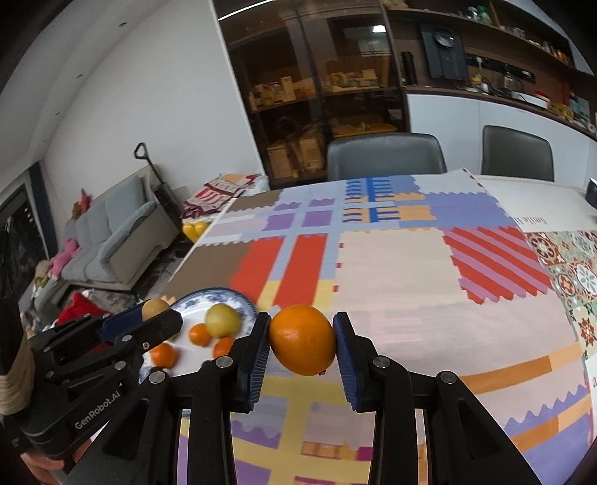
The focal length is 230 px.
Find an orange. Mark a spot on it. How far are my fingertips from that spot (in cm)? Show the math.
Where the fingertips would meet: at (304, 320), depth ≈ 12.9 cm
Orange: at (301, 334), depth ≈ 9.9 cm
Forward = object depth - fingertip depth = 9.9 - 12.9 = -3.0 cm
Right of the fingertips ≈ -0.1 cm
Down from the fingertips ≈ -0.2 cm
Distance = √(forward² + right² + down²) = √((-3.0)² + (-0.1)² + (-0.2)²) = 3.0 cm
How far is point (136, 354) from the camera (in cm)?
9.8
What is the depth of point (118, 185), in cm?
178.5
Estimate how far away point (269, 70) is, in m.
0.983
